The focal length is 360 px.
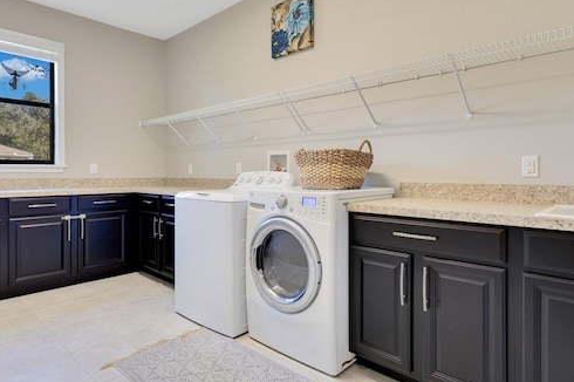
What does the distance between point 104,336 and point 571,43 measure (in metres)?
3.02

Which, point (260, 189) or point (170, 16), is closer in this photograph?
point (260, 189)

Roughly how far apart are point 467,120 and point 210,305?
77.0 inches

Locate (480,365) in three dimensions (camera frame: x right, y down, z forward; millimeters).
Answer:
(792, 708, 1481)

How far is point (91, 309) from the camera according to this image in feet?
8.90

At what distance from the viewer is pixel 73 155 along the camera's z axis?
3.67 meters

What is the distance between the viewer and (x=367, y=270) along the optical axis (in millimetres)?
1840

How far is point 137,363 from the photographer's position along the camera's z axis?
6.44 feet

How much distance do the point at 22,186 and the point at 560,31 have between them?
4204 millimetres

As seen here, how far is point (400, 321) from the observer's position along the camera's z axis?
1.72 meters

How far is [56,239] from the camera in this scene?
10.3 feet

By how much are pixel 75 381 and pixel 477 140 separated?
2428 mm

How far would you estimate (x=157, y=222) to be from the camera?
331 centimetres

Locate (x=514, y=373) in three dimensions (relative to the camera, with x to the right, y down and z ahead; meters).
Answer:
(0.88, 0.70, 1.40)

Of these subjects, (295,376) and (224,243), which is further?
(224,243)

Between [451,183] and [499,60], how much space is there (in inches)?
27.5

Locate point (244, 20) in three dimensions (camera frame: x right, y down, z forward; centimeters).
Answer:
(-40, -159, 327)

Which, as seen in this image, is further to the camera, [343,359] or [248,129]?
[248,129]

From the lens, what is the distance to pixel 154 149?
4.30m

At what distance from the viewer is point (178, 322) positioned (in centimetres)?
251

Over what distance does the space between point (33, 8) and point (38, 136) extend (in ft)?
3.95

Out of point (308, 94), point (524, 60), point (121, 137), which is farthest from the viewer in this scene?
point (121, 137)

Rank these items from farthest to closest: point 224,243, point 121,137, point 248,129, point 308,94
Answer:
point 121,137 > point 248,129 > point 308,94 > point 224,243
